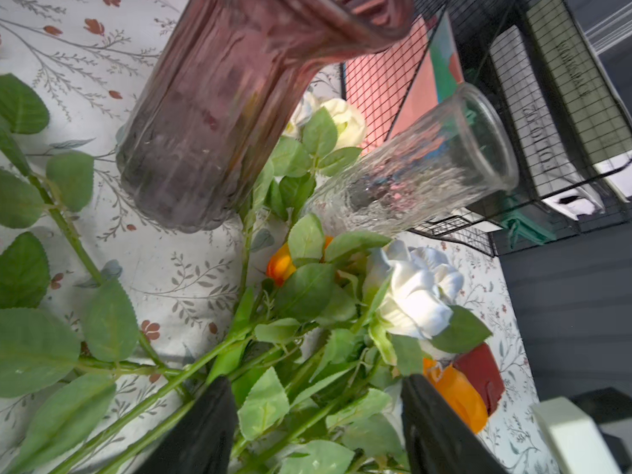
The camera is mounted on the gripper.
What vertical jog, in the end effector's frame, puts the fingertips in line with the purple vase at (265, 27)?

Up: 10.3 centimeters.

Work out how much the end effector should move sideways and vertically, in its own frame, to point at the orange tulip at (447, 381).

Right: 15.0 centimeters; down: 20.3 centimeters.

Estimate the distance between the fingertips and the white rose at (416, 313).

13.7 centimeters.

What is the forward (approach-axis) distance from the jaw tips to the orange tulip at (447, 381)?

15.2 centimeters.

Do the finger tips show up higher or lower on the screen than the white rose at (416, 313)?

Lower.

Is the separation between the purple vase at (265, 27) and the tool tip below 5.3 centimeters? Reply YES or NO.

NO.

